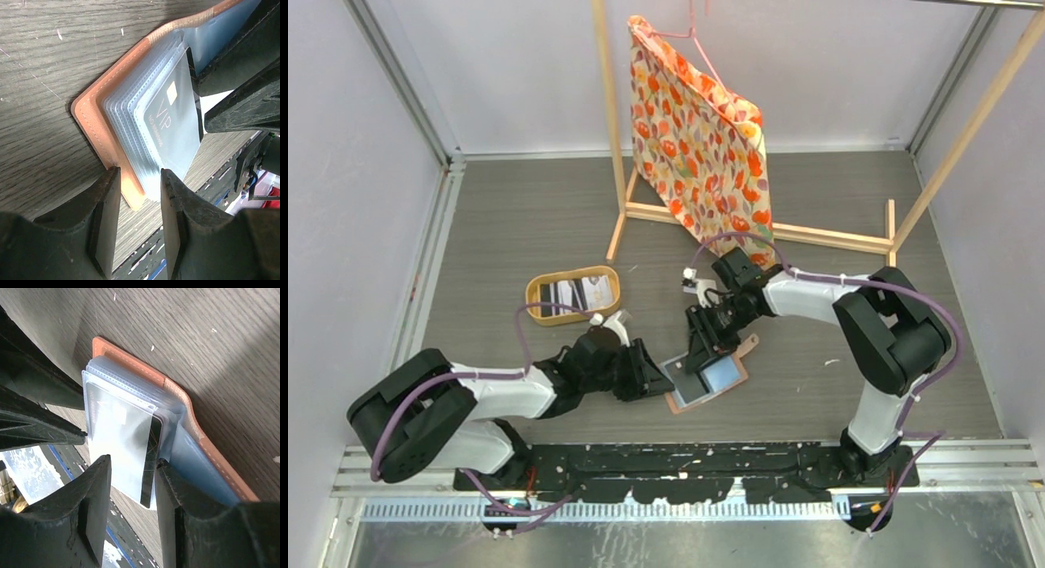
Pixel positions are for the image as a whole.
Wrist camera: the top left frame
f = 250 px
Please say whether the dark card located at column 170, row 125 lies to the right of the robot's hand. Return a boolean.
True

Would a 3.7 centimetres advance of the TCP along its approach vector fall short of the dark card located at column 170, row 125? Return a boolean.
False

